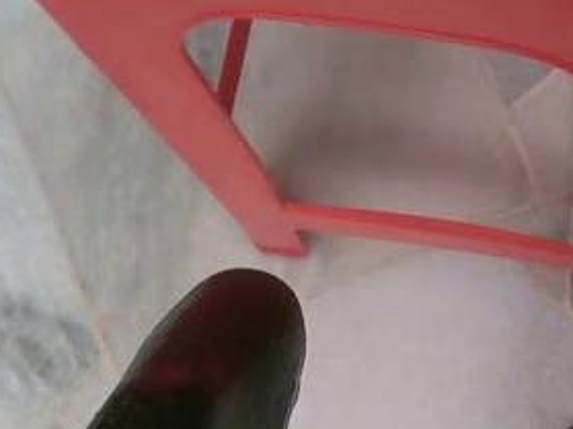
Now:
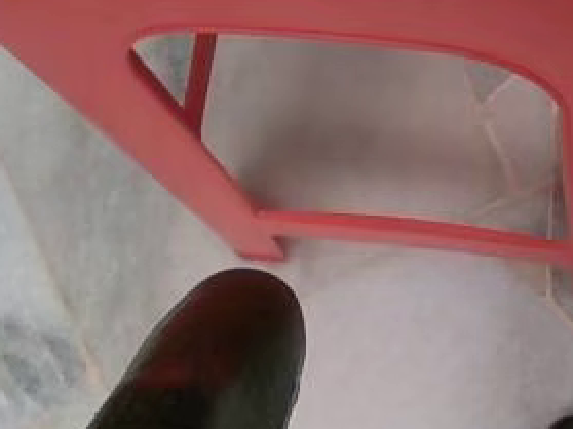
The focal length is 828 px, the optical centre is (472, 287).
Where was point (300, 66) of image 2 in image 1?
[329, 63]
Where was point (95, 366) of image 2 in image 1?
[109, 352]
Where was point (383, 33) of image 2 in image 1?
[449, 28]
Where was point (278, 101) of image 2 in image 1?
[305, 97]
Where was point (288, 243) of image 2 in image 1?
[310, 238]
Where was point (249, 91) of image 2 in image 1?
[277, 85]
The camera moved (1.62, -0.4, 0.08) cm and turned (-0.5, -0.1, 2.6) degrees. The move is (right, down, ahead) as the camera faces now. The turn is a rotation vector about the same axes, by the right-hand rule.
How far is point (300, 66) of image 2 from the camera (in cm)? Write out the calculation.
In image 1: (329, 63)
Lens distortion: small
Corrected for the turn = (329, 63) rotated by (0.5, 0.1, -2.6) degrees = (320, 62)
Parallax in x = 320 − 300 = 20 px
Pixels from centre = 320 − 472 = -152 px
Depth = (focal length × move right − pixels from centre × move ahead) ÷ parallax = (828 × 1.62 − (-152) × 0.08) ÷ 20 = (1341.36 − (-12.16)) ÷ 20 = 1353.52 ÷ 20 = 67.7 cm
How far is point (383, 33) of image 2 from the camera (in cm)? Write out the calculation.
In image 1: (449, 28)
Lens distortion: small
Corrected for the turn = (449, 28) rotated by (0.5, 0.1, -2.6) degrees = (438, 21)
Parallax in x = 438 − 383 = 55 px
Pixels from centre = 438 − 472 = -34 px
Depth = (focal length × move right − pixels from centre × move ahead) ÷ parallax = (828 × 1.62 − (-34) × 0.08) ÷ 55 = (1341.36 − (-2.72)) ÷ 55 = 1344.08 ÷ 55 = 24.4 cm
